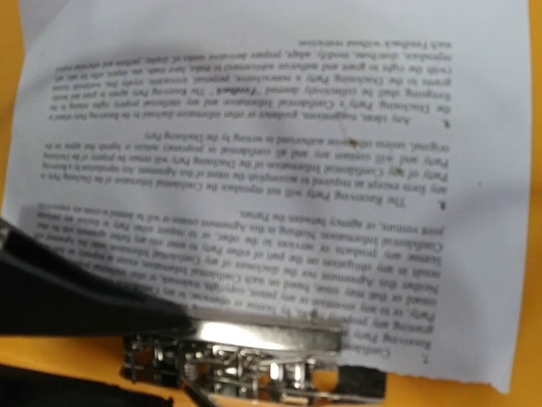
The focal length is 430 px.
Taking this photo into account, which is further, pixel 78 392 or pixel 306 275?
pixel 306 275

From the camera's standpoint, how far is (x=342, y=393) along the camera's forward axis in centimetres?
13.0

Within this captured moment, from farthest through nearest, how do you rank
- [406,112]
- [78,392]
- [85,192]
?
[85,192] → [406,112] → [78,392]

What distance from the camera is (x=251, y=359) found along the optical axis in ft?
0.453

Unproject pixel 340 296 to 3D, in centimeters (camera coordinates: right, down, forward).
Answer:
(2.3, 2.9, 13.3)

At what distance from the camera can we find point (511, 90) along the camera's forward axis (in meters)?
0.122

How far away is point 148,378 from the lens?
0.149m

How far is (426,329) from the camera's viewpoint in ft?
0.410

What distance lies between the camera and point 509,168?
0.398ft

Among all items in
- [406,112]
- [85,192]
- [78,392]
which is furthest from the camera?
[85,192]

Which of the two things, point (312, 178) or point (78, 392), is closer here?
point (78, 392)

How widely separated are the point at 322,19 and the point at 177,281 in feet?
0.343

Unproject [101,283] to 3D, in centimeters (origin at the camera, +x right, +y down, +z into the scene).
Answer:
(-5.2, 2.5, 12.9)

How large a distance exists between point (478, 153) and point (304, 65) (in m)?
0.064

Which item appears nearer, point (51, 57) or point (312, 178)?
point (312, 178)

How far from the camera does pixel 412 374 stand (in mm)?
125

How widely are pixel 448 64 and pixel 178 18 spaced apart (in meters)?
0.101

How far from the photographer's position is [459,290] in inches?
4.84

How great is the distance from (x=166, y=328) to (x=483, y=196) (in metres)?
0.105

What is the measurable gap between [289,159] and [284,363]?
0.066 meters

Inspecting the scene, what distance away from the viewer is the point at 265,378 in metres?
0.136

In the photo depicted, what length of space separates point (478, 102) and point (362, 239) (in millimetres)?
57

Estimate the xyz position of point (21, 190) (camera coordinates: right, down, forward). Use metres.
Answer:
(-0.110, -0.006, 0.178)
